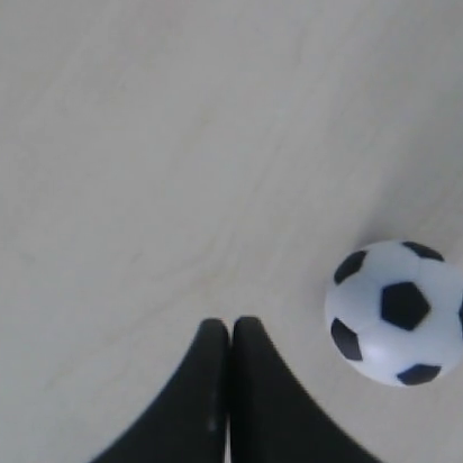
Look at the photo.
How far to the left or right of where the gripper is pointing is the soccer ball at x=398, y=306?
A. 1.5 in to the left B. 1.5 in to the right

B.

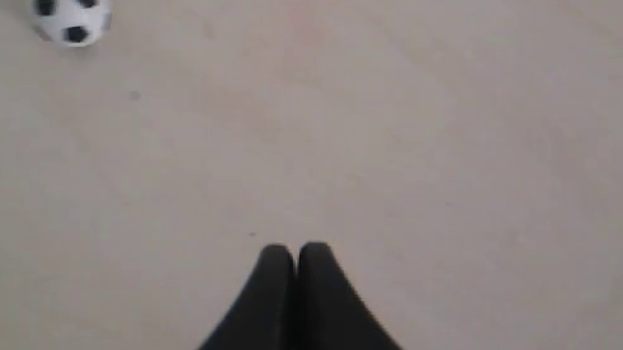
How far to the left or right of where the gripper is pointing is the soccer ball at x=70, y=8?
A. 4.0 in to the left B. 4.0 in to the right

A.

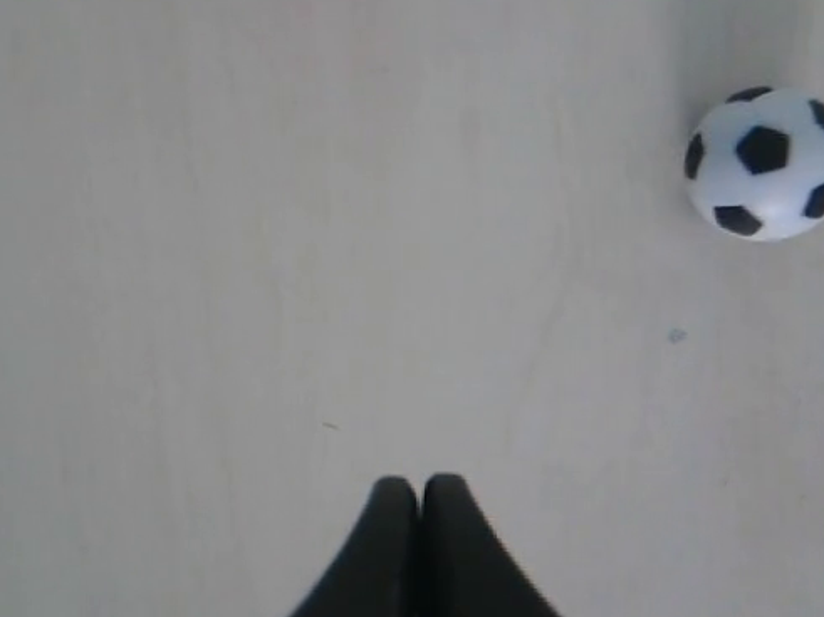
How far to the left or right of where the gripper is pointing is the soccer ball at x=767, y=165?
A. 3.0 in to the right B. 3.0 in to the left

A.

